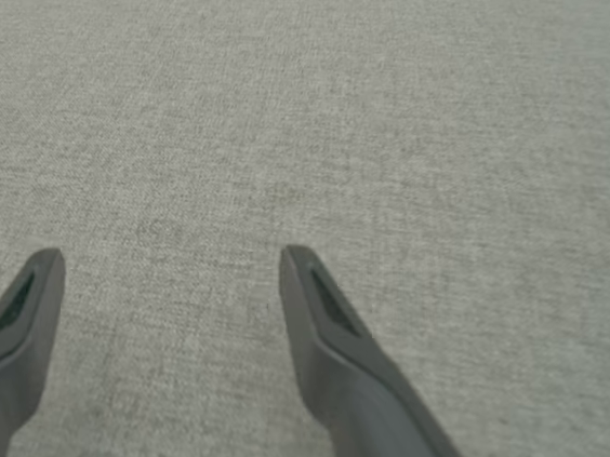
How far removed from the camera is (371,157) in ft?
0.52

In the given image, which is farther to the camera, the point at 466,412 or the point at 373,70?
the point at 373,70

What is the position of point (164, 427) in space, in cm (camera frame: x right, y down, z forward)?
(-2.6, 3.8, 10.2)

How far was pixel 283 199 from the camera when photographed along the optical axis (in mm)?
143

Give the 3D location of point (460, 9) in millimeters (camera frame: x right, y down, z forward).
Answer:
(63, -91, 234)

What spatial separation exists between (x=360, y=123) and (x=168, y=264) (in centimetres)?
7.6

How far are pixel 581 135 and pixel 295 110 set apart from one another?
0.264 feet

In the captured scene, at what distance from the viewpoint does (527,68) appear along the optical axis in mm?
199

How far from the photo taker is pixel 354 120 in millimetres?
168

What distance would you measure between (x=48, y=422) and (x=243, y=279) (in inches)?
2.02

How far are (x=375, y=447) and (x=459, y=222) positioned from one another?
8.2cm

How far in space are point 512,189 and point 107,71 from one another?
0.13 meters

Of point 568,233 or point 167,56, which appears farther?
point 167,56

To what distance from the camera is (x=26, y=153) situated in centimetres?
14.5

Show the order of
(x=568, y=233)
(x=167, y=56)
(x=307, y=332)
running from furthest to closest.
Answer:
(x=167, y=56) → (x=568, y=233) → (x=307, y=332)

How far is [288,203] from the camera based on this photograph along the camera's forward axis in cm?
14.2

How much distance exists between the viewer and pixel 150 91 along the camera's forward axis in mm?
171

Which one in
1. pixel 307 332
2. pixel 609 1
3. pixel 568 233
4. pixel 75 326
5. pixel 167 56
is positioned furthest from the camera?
pixel 609 1

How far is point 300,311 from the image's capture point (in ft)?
0.31

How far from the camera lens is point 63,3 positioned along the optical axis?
0.22 meters

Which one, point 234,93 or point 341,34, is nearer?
point 234,93

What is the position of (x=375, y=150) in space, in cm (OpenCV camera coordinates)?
(1.9, -2.2, 16.0)

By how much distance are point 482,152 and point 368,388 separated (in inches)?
4.04
